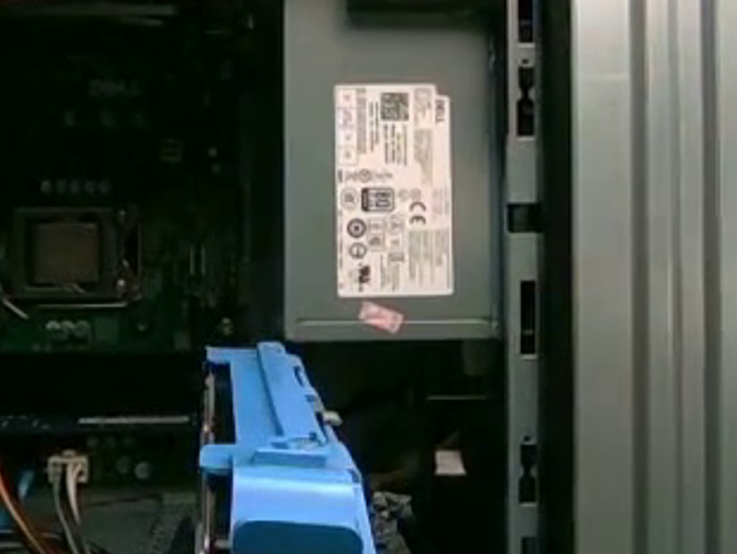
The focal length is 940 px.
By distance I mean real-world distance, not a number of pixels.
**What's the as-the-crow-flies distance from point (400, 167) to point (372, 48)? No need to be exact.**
approx. 4 cm

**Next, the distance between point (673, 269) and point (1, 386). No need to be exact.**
approx. 36 cm

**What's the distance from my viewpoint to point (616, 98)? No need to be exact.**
approx. 53 cm

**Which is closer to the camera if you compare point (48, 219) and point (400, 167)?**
point (400, 167)

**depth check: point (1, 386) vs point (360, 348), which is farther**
point (1, 386)

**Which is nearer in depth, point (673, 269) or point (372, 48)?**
point (372, 48)

